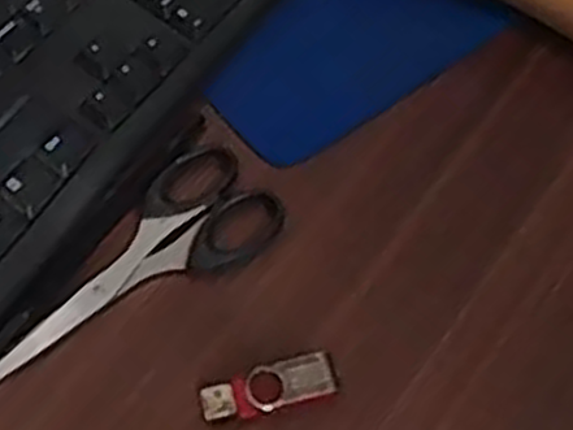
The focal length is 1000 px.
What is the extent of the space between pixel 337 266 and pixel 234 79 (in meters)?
0.109

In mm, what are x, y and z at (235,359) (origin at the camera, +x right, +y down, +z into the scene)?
(-21, 58, 407)

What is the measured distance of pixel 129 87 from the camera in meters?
0.454

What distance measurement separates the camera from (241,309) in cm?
41.8

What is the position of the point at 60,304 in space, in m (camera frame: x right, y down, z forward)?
(-0.095, 0.037, 0.420)

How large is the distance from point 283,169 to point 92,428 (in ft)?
0.471

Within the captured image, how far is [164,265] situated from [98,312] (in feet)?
0.111

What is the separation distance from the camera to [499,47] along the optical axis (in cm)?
49.9

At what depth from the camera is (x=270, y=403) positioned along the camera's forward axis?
394mm

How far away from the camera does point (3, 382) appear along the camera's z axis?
0.402 m

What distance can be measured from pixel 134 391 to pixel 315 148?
157 millimetres

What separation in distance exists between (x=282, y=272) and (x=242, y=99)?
3.86 inches

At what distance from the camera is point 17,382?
0.402 m

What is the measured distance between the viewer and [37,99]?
0.442 m

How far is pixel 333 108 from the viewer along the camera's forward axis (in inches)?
19.62

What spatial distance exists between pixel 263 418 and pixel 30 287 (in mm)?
112

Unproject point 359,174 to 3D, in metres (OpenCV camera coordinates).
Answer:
(0.034, -0.019, 0.471)

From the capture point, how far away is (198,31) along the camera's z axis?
0.473 meters
